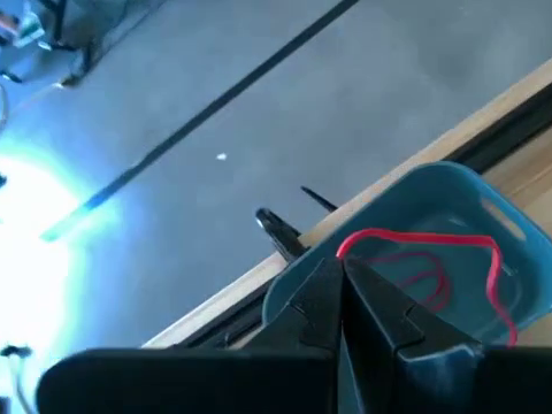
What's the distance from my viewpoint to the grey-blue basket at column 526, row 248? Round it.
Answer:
0.19 m
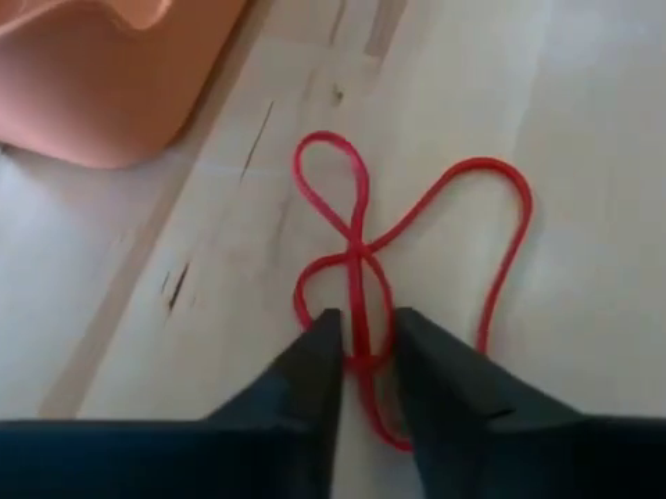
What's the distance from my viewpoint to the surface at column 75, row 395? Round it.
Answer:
0.11 m
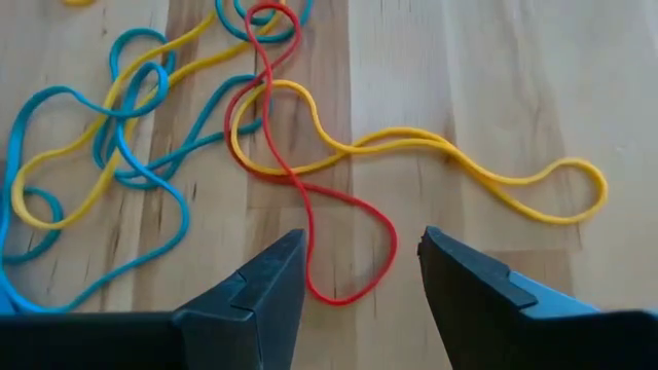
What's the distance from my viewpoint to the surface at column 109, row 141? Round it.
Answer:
0.14 m
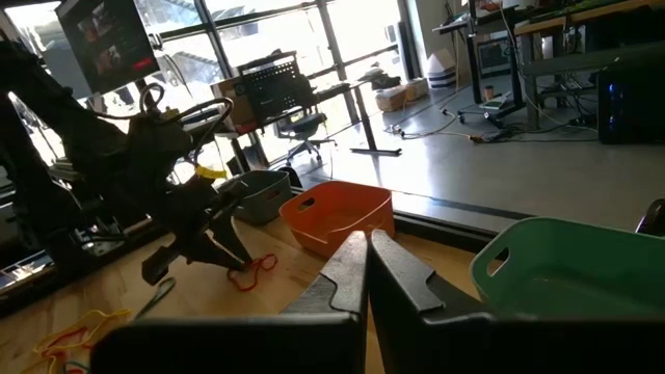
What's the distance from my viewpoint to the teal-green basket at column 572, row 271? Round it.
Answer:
0.28 m
